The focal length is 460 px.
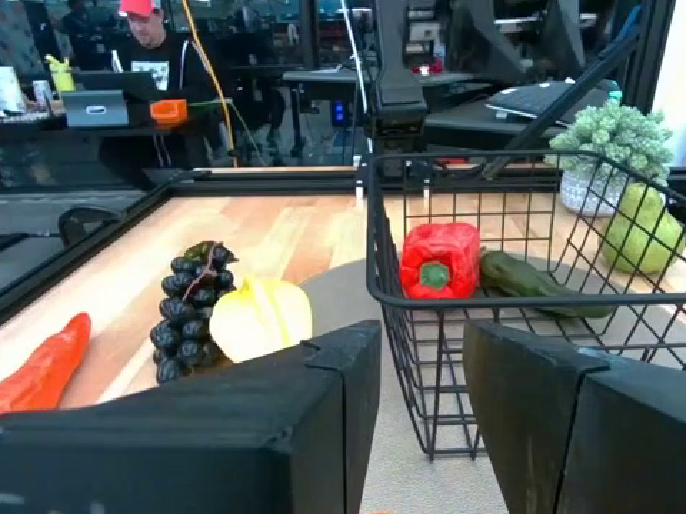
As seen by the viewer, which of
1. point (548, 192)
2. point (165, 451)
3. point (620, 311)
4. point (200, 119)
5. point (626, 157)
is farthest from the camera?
point (200, 119)

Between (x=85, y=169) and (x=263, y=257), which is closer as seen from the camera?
(x=263, y=257)

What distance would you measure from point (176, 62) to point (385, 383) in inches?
92.88

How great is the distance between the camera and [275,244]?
597 mm

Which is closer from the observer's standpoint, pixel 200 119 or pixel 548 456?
pixel 548 456

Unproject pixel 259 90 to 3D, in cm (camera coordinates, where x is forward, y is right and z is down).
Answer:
(285.1, -49.7, -100.5)

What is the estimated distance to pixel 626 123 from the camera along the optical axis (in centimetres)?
52.8

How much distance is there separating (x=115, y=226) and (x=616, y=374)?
2.192 ft

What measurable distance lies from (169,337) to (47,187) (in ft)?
12.378

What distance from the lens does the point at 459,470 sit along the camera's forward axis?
26.1 centimetres

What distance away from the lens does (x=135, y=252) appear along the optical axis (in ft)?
1.959

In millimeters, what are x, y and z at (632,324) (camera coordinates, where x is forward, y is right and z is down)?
(394, 261, 61)

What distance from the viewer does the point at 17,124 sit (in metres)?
2.225

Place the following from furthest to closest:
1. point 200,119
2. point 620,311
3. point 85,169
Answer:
point 85,169 > point 200,119 > point 620,311

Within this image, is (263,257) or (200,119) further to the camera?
(200,119)

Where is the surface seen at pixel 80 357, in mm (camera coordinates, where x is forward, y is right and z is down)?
(372, -201, 78)

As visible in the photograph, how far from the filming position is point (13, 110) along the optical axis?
8.983 ft

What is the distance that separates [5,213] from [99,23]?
1.607 meters

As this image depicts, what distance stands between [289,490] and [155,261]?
0.569 metres

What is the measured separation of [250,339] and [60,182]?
375.9 centimetres

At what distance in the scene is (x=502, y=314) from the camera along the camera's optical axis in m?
0.420

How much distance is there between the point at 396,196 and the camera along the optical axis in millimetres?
715

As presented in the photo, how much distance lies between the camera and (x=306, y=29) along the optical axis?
50.68 inches
